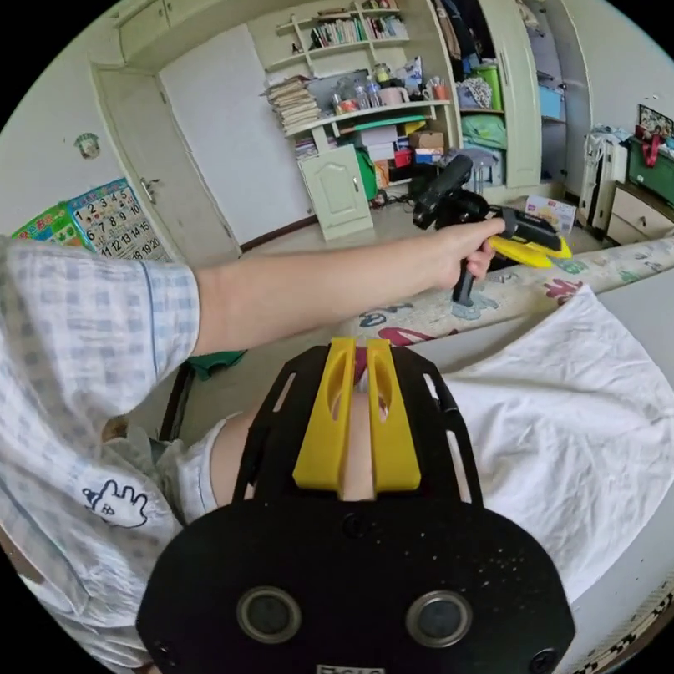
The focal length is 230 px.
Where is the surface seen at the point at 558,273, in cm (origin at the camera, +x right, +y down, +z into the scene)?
(52.6, -16.1, 39.6)

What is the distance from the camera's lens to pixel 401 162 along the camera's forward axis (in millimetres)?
2491

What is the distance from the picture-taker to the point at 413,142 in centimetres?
217.3

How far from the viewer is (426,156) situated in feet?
6.95

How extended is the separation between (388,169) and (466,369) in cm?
316.7

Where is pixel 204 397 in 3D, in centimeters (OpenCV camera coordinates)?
(-106.1, 46.1, 167.3)

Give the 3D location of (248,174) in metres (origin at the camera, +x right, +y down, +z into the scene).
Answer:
(-1.300, -2.305, 2.805)

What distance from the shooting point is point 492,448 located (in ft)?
0.77

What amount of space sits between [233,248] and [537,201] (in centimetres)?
406.5

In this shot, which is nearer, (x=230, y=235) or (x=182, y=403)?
(x=182, y=403)

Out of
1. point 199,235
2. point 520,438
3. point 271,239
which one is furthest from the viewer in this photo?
point 271,239

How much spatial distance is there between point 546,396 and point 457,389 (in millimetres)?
136

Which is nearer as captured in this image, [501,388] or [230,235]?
[501,388]

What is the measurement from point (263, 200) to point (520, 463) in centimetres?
385.8

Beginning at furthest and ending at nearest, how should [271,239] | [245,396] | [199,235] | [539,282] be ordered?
[271,239], [199,235], [245,396], [539,282]

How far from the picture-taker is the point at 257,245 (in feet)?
11.52

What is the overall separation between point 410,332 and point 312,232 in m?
3.12

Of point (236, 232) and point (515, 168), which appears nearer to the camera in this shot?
point (515, 168)

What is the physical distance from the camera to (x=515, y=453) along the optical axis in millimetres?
217

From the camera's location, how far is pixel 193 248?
244.9 centimetres

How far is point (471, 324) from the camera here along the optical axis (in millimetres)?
394

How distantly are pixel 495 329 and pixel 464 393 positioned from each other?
0.14 meters

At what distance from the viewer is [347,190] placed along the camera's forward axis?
2360 millimetres
